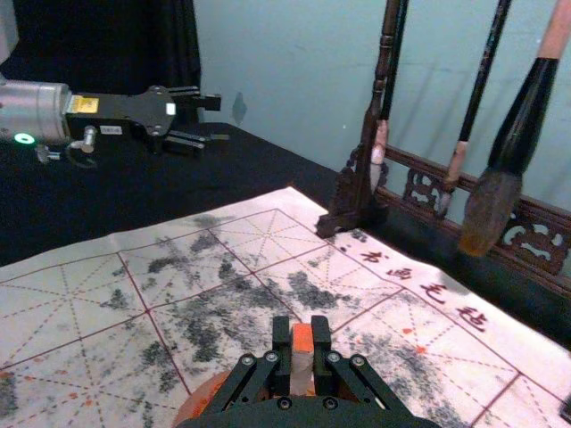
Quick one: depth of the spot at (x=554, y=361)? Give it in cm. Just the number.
25.0
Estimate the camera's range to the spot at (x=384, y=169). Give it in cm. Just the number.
40.2
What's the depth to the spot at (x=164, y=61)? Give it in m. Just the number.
0.883
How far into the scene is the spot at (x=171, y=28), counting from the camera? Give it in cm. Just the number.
85.4
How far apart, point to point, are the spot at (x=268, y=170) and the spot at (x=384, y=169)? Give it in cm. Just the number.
22.2
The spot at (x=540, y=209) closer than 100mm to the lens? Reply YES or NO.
NO
